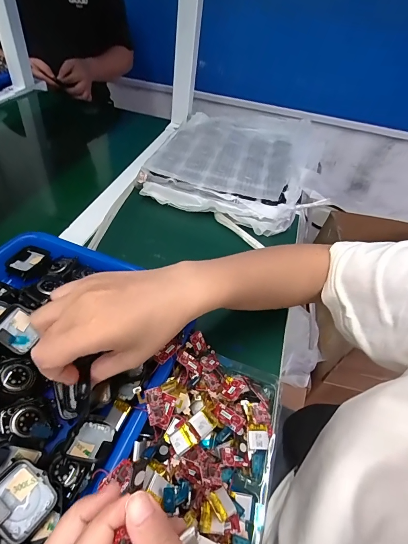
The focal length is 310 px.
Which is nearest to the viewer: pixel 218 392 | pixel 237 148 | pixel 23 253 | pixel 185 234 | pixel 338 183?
pixel 218 392

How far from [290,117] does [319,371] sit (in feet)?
2.41

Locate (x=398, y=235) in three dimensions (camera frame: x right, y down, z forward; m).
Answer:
(0.557, -0.101, 0.936)

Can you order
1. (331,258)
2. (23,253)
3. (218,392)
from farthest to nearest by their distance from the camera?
(23,253) → (331,258) → (218,392)

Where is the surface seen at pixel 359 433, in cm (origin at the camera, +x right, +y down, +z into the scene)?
(12.3, 12.9, 24.6)

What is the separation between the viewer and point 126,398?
10.44 inches

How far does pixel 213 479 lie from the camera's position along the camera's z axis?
0.23 meters

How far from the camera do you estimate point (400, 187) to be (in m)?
1.08

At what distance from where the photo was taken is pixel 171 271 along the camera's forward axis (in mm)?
261

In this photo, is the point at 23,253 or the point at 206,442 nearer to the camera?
the point at 206,442

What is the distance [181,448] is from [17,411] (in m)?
0.13

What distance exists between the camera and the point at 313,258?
0.34 metres

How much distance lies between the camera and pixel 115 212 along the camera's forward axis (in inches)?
18.66

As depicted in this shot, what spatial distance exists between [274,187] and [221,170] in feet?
0.31

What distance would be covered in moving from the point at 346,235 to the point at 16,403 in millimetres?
925

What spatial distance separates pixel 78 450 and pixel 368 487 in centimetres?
21.8

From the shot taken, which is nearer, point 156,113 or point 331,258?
point 331,258

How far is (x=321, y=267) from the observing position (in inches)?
13.08

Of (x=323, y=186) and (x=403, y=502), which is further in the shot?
(x=323, y=186)

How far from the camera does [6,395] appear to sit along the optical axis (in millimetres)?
233

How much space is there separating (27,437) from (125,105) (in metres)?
1.23

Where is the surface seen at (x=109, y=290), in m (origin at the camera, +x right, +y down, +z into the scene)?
(-0.069, 0.014, 0.221)

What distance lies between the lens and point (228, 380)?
0.29 m
